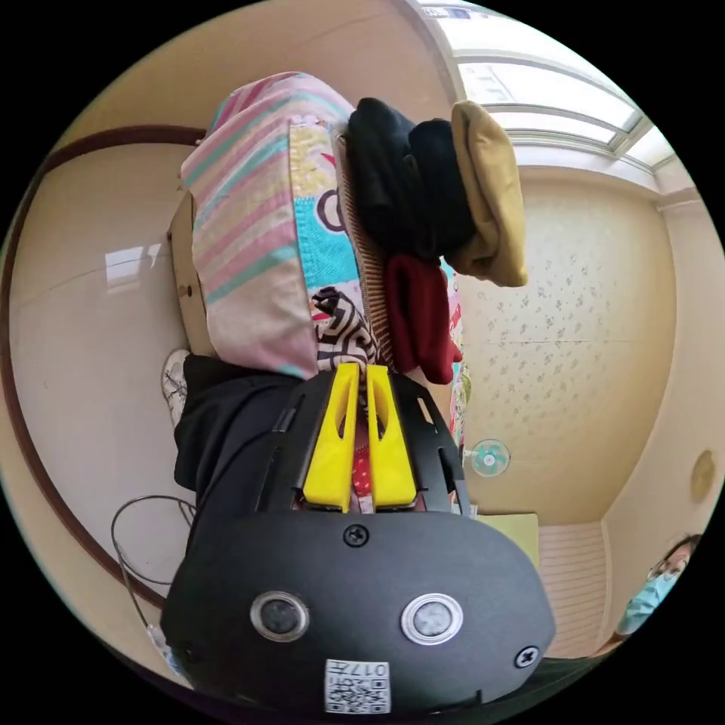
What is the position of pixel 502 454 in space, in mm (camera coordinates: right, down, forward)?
(1497, 907, 1933)

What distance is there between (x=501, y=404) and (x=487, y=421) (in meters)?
0.286

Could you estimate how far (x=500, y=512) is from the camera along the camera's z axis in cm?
263.5

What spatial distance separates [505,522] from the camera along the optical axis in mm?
2325

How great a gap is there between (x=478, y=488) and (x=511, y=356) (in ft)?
6.962

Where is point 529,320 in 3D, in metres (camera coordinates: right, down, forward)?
(1.574, -0.484, 1.655)

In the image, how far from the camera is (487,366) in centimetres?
202.6

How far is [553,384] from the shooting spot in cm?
172.5

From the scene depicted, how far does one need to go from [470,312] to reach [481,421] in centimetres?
129.6

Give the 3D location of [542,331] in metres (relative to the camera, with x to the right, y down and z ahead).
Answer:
(1.722, -0.386, 1.619)

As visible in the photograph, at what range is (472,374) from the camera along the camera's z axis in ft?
7.019

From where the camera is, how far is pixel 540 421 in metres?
1.926

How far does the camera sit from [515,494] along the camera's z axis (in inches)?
94.87

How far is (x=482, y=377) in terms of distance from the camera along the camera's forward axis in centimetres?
209.6

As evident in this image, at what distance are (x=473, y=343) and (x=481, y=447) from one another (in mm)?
1174

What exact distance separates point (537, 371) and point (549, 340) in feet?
1.116

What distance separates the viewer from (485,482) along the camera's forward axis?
2.587 meters

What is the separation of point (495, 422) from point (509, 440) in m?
0.338
